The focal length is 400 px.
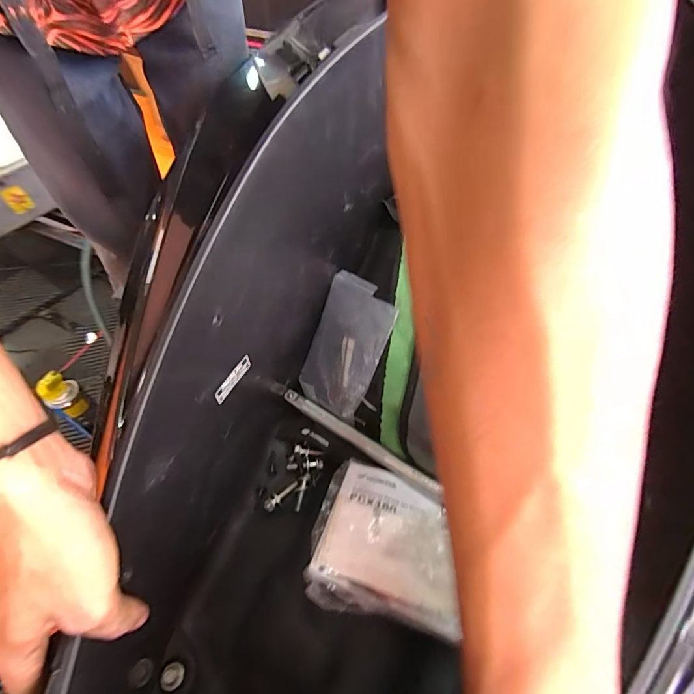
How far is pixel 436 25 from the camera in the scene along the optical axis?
0.102m

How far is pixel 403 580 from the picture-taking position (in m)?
0.300

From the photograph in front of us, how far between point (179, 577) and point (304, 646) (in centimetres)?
13.2

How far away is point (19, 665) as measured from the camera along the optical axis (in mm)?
208

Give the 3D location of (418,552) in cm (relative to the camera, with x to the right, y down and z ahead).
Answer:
(5.7, 16.1, 31.4)

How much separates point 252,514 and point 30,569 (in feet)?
0.736

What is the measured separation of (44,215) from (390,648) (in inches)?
50.86

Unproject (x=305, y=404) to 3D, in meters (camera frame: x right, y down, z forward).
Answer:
(-0.044, 0.061, 0.420)

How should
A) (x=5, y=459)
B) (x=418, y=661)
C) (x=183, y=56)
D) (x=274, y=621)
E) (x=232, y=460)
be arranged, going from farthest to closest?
1. (x=183, y=56)
2. (x=232, y=460)
3. (x=274, y=621)
4. (x=418, y=661)
5. (x=5, y=459)

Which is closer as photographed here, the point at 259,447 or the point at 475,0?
the point at 475,0

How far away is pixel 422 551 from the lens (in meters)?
0.315

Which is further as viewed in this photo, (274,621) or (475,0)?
(274,621)

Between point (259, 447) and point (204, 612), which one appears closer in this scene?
point (204, 612)

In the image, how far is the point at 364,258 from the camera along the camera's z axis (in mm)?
426

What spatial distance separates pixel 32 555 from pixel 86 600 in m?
0.037

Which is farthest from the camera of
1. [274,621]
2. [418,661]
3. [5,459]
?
[274,621]

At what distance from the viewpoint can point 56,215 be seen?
1.099m

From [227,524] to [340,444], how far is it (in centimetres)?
13.6

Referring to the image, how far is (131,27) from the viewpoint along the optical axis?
417 mm

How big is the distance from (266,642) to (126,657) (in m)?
0.114

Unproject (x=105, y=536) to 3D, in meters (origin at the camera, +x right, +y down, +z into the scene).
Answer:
(-0.130, 0.102, 0.216)

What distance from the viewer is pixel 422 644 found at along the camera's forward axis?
11.78 inches

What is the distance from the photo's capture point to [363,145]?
1.149ft
